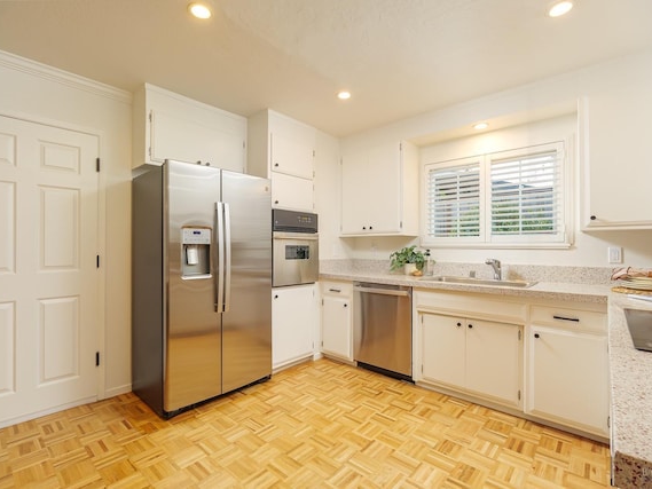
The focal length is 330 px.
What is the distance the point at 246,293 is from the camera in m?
2.69

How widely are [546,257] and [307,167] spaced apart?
7.52ft

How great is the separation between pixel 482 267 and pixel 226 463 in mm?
2566

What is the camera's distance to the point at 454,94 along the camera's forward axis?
2.77m

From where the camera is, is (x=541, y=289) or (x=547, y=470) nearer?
(x=547, y=470)

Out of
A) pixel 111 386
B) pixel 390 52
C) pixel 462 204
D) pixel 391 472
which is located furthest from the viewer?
pixel 462 204

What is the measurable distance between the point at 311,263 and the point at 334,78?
1698mm

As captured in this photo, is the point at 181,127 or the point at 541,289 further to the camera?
the point at 181,127

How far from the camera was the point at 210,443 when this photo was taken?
78.2 inches

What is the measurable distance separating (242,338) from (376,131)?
2.48 m

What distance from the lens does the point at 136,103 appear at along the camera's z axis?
8.58 ft

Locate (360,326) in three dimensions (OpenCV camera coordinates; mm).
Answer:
(323, 788, 3164)

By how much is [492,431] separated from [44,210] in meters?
3.41

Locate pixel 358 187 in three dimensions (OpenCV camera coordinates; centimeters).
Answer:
(35, -63, 363)

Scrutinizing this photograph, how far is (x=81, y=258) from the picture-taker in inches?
95.6

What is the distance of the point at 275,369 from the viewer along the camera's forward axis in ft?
10.1

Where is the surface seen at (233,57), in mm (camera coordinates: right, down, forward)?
(-631, -1262, 2203)

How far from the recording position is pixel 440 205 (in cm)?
341

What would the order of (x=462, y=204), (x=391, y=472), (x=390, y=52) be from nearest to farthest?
(x=391, y=472) < (x=390, y=52) < (x=462, y=204)

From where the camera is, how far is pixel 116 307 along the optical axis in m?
2.59

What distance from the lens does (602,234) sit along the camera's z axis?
98.7 inches

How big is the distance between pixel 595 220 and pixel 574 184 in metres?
0.54

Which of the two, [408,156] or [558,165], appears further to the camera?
[408,156]
